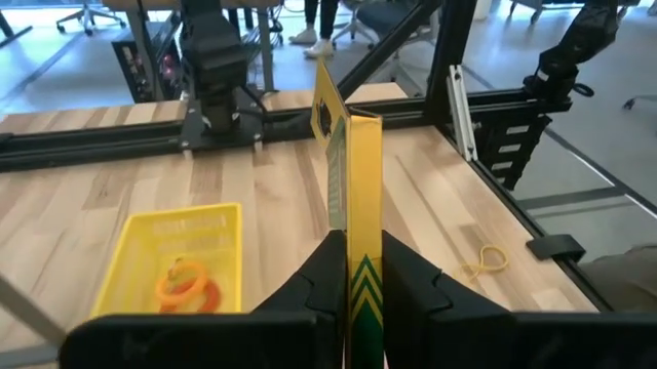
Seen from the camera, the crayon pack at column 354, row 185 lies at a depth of 9 cm.
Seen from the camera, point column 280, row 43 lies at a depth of 327 cm.
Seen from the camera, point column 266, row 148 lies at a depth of 53 cm.
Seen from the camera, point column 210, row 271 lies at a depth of 35 cm.
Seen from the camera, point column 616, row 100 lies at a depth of 248 cm.
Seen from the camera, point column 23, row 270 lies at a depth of 35 cm.
